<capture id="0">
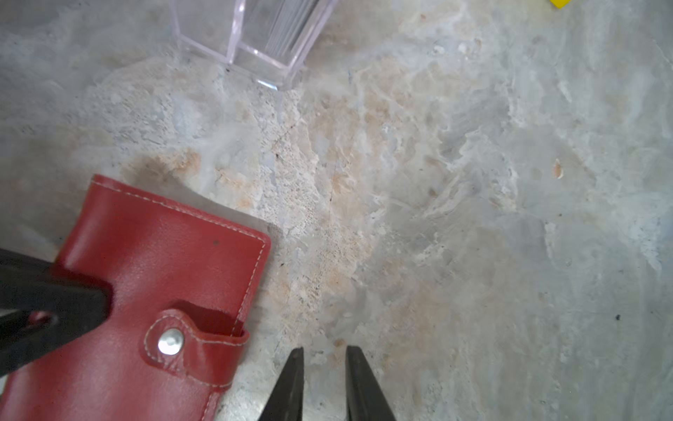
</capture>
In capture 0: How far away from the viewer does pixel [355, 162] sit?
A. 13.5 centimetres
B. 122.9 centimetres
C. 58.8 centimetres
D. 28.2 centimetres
A
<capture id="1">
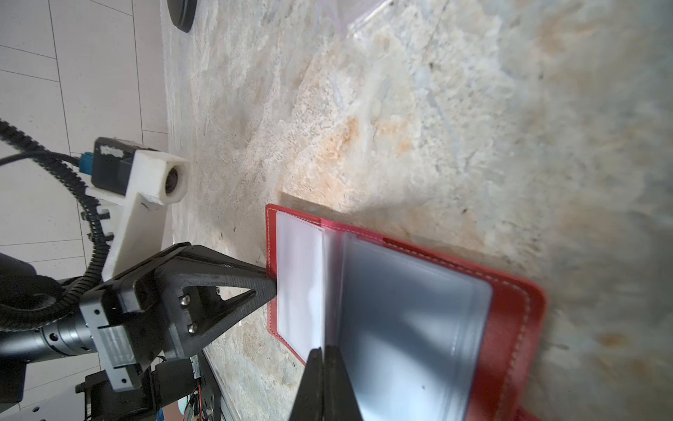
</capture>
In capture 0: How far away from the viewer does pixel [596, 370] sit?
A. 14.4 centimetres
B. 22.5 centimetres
A
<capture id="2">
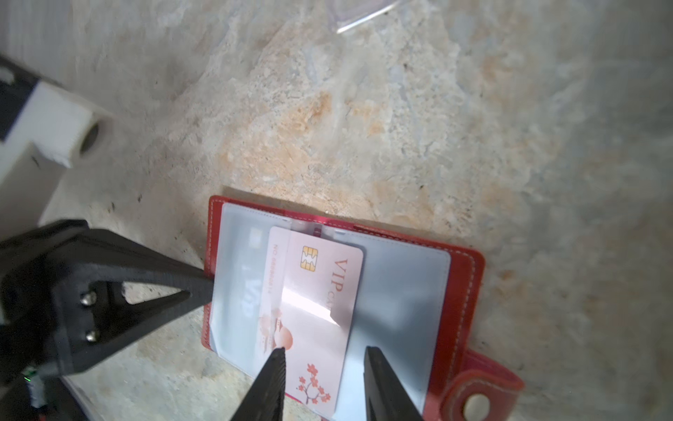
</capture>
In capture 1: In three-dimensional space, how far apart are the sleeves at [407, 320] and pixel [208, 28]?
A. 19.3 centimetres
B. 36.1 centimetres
B
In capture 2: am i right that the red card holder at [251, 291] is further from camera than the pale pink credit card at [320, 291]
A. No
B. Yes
B
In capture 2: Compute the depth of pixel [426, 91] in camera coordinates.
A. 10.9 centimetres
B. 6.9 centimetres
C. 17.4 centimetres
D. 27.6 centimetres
A
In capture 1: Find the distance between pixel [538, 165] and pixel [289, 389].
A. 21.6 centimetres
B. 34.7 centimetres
A
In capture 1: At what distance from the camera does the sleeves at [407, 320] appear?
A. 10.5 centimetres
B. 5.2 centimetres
A
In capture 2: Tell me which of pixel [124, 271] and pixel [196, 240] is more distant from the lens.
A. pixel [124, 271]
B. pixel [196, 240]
B
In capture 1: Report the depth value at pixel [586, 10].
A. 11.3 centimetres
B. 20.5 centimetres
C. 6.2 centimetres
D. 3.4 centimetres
C
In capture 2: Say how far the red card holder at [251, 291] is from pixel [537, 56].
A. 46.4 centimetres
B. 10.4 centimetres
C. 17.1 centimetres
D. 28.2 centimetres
C
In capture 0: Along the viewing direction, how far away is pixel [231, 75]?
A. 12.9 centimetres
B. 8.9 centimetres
A
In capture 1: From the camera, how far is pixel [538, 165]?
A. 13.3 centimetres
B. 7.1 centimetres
B
